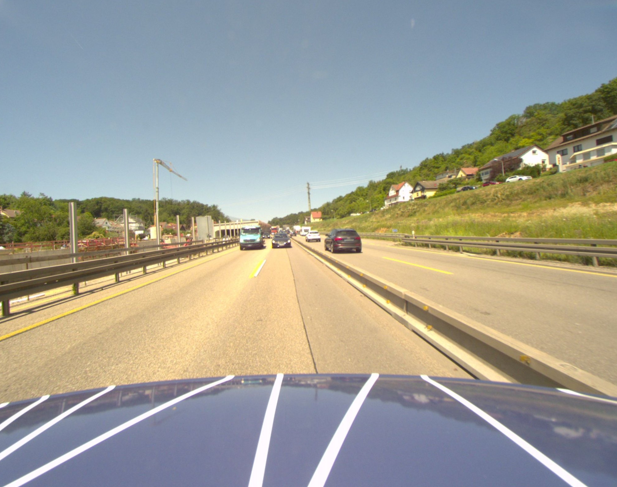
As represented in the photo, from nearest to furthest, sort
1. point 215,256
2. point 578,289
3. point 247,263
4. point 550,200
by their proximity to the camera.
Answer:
point 578,289, point 247,263, point 215,256, point 550,200

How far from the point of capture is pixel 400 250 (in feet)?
67.2

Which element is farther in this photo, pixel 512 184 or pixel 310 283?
pixel 512 184

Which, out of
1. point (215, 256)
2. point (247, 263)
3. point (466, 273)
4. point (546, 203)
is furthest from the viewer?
point (546, 203)

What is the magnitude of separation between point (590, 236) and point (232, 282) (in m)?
16.2

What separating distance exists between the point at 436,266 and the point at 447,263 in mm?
1322

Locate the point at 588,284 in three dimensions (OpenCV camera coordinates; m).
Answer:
(7.21, 1.06, 8.20)

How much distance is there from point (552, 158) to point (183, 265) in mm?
83406

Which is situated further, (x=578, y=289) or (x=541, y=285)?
(x=541, y=285)

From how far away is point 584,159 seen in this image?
6008 cm

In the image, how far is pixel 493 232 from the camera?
2278 cm

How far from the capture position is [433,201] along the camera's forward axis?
236 ft

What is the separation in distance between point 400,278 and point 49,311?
9.68 m

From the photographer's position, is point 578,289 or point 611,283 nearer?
point 578,289

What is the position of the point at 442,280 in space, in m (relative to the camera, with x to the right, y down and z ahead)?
(3.98, 1.10, 9.09)

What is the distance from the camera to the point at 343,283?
868 cm

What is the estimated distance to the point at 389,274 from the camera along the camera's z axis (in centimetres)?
1046

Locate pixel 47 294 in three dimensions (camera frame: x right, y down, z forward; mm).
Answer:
(-6174, 1212, 6041)

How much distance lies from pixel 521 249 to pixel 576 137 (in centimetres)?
7274

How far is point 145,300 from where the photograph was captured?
712cm

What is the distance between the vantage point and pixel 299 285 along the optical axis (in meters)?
8.63

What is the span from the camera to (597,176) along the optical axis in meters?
39.9

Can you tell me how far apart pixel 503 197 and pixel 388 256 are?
149ft
